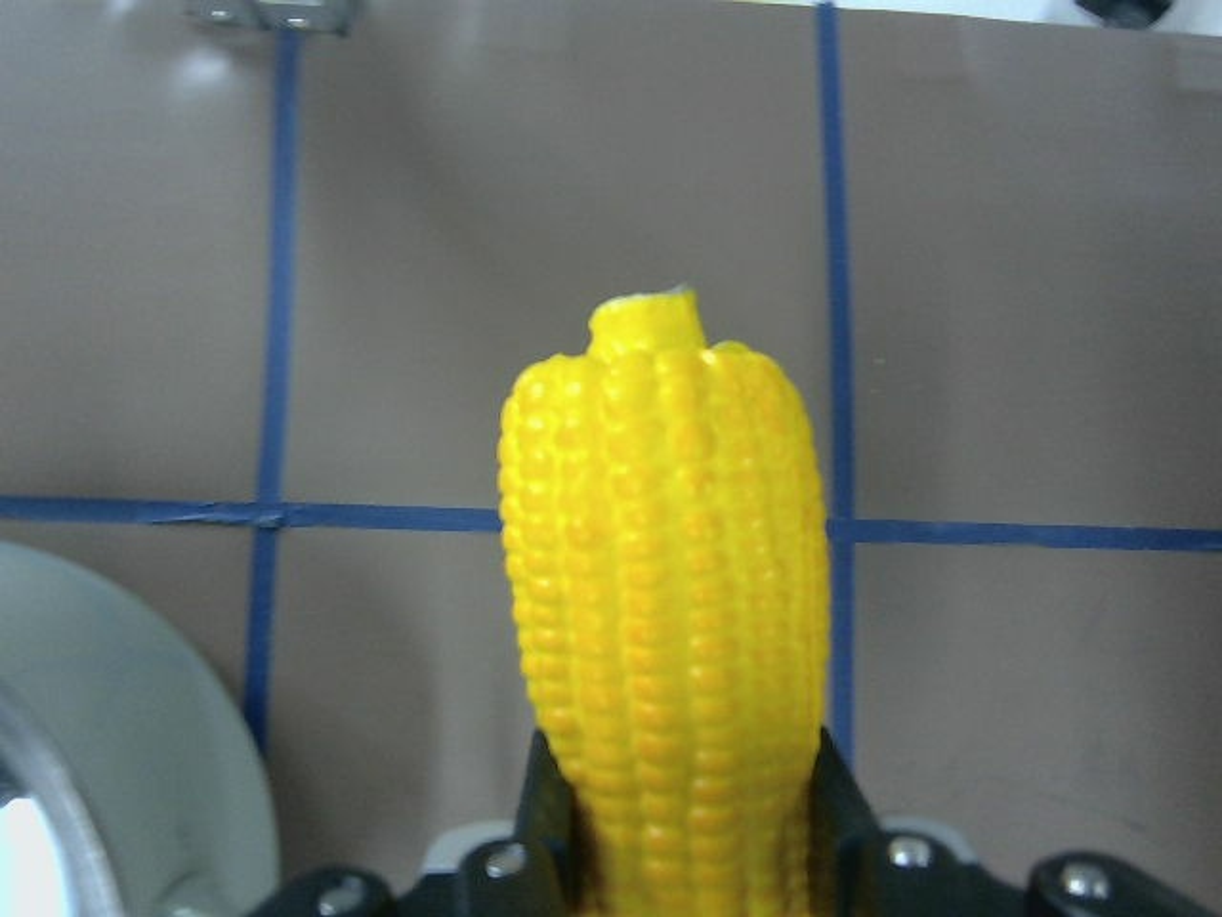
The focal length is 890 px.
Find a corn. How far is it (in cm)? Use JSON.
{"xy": [663, 501], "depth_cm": 12.4}
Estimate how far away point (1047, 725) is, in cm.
38.0
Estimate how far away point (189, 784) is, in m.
0.278
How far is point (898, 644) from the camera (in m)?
0.378
